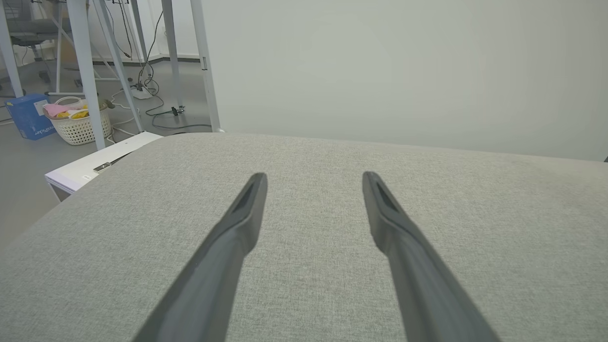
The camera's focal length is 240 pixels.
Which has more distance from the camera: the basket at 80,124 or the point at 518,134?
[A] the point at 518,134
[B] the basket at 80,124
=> B
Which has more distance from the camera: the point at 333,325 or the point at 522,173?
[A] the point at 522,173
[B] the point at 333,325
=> A
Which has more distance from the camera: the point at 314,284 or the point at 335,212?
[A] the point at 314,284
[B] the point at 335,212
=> B
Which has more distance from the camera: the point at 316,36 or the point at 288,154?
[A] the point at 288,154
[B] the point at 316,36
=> B
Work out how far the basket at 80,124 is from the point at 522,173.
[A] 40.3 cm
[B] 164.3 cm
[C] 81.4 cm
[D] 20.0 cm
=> B
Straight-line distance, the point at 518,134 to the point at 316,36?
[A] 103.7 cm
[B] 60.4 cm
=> B
